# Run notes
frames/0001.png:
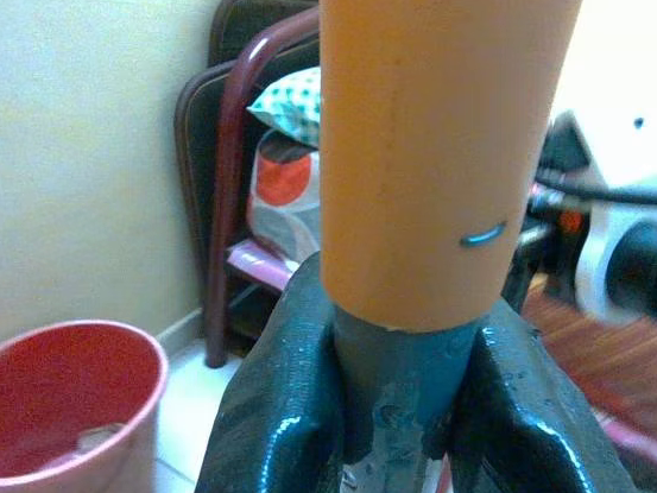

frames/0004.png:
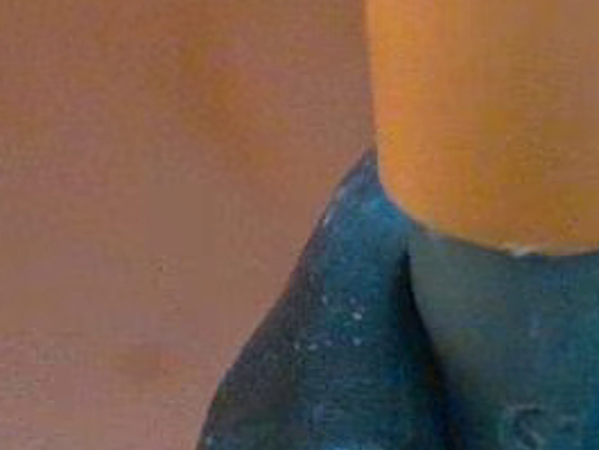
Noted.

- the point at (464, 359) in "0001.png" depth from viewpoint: 2.5 inches
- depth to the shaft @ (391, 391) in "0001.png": 2.5 inches
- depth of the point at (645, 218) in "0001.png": 7.9 inches
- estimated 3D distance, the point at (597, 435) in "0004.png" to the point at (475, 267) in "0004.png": 0.7 inches
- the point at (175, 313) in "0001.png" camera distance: 42.7 inches
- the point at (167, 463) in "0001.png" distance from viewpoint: 35.4 inches
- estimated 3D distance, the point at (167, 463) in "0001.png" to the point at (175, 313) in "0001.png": 12.6 inches
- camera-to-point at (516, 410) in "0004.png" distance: 2.6 inches
